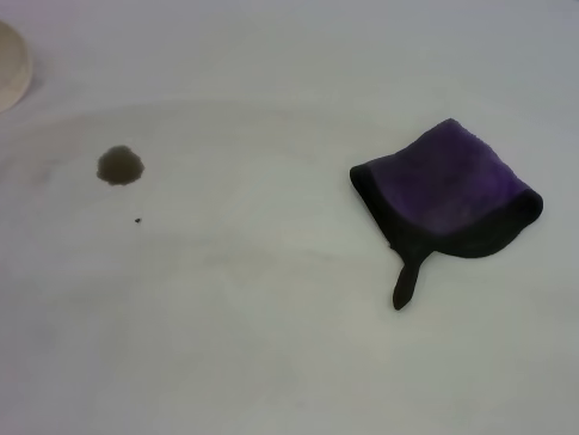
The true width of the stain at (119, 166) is 4 cm.
